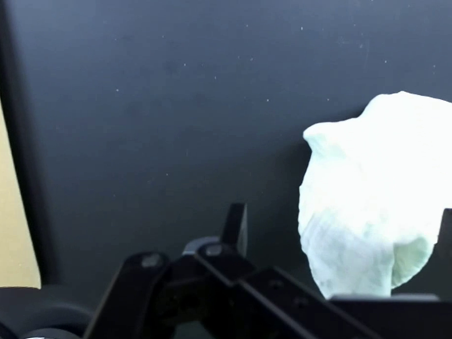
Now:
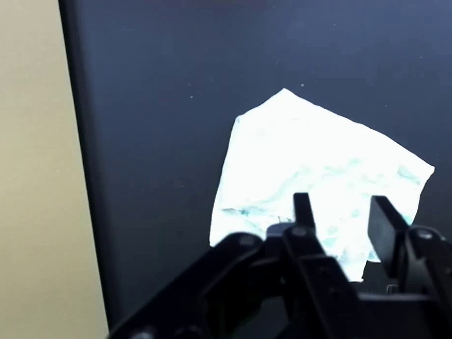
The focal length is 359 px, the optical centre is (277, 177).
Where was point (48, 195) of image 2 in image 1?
out of view
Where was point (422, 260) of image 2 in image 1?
on the gripper
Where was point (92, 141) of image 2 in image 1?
[1, 28]
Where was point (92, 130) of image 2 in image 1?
[0, 14]
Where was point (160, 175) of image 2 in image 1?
[87, 75]
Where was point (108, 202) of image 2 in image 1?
[26, 106]
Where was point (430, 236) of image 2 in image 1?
on the gripper
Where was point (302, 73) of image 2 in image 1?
out of view
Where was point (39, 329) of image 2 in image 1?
out of view
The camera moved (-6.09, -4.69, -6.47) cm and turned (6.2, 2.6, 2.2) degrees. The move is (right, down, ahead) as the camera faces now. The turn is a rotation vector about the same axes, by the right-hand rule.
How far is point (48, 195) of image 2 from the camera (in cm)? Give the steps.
Same point in image 1: out of view, so can't triangulate
Estimated depth ≈ 36.5 cm
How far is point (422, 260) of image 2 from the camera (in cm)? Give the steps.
Same point in image 1: it moves with the camera, so can't triangulate
Estimated depth ≈ 10.5 cm
